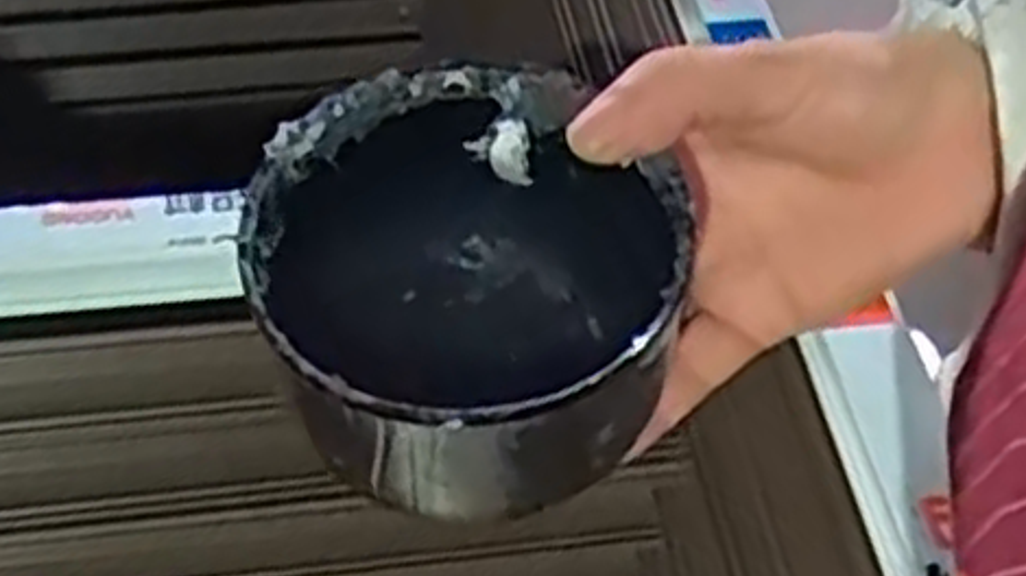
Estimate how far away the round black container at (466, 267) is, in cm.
34.3
